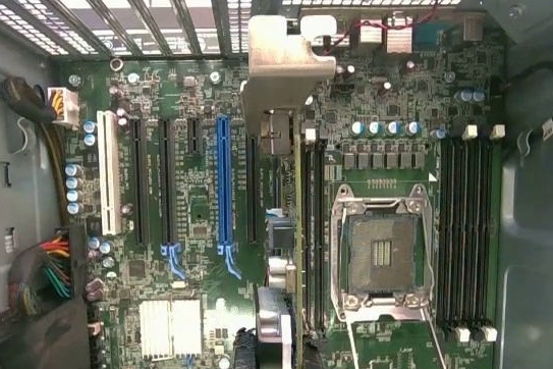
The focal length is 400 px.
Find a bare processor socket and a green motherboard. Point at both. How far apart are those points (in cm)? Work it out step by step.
Bare processor socket: at (379, 245), depth ≈ 29.9 cm
Green motherboard: at (196, 178), depth ≈ 29.3 cm
Offset across the image ≈ 14.4 cm
Depth offset = 29.9 − 29.3 = 0.6 cm
Total distance = √(offset across the image² + depth offset²) = √(14.4² + 0.6²) = 14.4 cm
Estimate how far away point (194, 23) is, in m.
0.230
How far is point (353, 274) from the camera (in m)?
0.300
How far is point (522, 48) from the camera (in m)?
0.269
